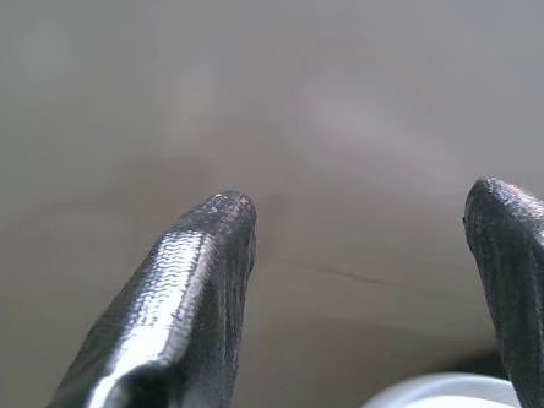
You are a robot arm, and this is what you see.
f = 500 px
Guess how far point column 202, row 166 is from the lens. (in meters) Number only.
0.279

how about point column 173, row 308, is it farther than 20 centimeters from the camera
no

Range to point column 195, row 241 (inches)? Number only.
3.0

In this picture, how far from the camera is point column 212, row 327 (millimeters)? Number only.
72

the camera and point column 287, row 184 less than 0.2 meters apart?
no

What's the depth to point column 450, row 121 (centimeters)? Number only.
26.8

